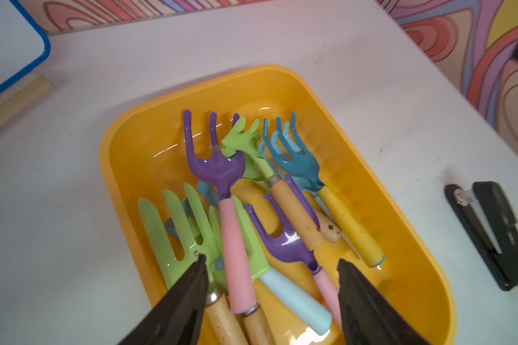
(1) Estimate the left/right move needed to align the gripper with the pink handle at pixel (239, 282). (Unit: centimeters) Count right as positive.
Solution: -2.9
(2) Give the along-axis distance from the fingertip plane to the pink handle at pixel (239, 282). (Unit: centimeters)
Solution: 6.6
